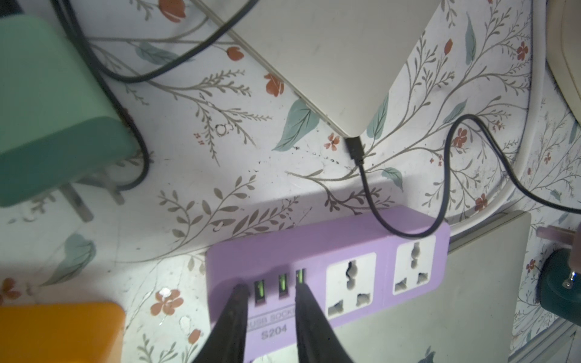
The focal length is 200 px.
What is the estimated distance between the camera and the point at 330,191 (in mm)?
128

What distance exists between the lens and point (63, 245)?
3.53 inches

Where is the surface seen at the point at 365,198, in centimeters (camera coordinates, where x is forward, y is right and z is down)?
(13.8, 6.0, 1.2)

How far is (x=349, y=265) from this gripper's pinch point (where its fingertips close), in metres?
0.045

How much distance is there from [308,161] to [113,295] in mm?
119

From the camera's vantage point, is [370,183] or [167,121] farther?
[370,183]

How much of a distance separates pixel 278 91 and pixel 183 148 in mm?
54

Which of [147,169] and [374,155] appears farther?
[374,155]

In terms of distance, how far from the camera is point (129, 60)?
3.32 inches

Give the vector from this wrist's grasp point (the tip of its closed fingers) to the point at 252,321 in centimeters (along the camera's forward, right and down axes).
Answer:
(-0.3, -1.1, 1.0)

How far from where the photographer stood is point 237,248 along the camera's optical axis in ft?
0.350

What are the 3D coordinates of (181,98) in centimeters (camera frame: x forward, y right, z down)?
(9.3, -4.3, -3.5)

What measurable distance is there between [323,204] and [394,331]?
13.6 centimetres

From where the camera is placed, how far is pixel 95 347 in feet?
0.280

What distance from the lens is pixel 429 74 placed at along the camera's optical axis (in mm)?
135

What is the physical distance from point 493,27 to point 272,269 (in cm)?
21.6

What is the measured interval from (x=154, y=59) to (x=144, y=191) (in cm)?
5.5

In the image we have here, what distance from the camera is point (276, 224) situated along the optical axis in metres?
0.120

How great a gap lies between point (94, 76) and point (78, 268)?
80 millimetres

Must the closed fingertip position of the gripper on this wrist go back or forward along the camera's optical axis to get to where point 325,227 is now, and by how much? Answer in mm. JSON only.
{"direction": "forward", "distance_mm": 29}

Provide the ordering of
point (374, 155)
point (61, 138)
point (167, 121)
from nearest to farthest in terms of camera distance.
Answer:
1. point (61, 138)
2. point (167, 121)
3. point (374, 155)

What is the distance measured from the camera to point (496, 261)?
20.0 cm

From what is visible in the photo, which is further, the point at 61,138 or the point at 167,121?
the point at 167,121

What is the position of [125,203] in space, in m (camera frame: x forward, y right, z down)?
(0.094, -0.070, 0.010)

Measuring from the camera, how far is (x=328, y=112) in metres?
0.110

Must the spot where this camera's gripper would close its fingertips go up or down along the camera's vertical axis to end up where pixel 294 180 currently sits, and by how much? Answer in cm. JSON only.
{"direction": "up", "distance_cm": 5.0}

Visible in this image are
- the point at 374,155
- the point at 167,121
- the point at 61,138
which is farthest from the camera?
the point at 374,155
